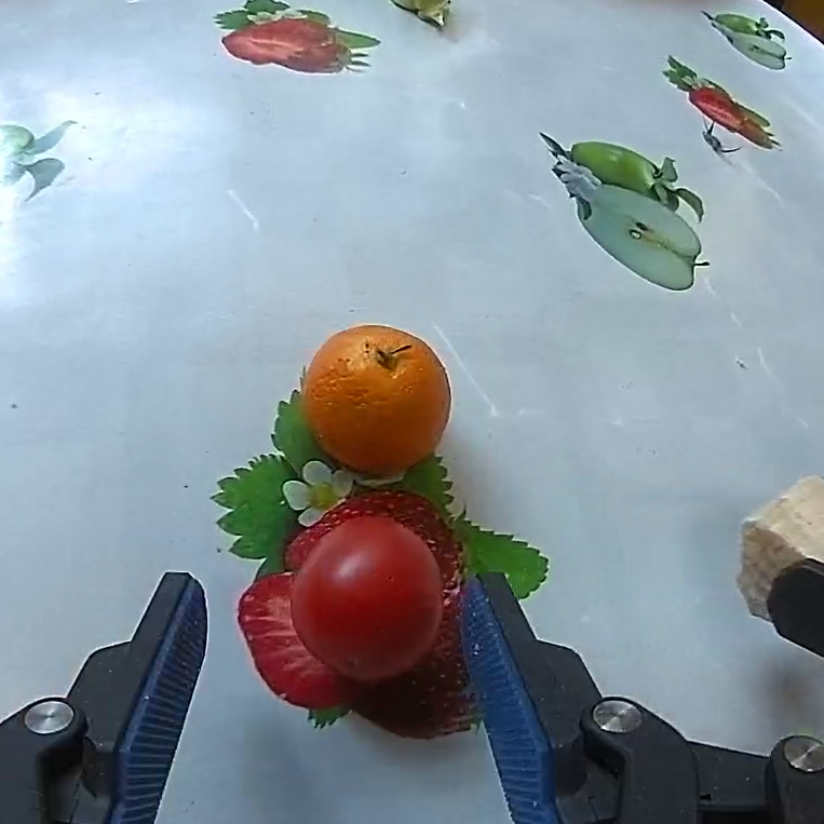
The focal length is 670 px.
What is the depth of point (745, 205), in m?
0.266
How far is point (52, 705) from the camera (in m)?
0.077
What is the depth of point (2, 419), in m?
0.160
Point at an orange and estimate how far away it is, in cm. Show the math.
Position in the image: (377, 397)
Edge pixels: (306, 368), (444, 430)
Size in the image = √((444 − 306)² + (430 − 368)²) = 151 px
Physical size ≈ 3.5 cm
Distance from the camera = focal length × physical size / size in the image = 670 × 3.5 / 151 = 15.5 cm
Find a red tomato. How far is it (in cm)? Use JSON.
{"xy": [366, 600], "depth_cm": 11.8}
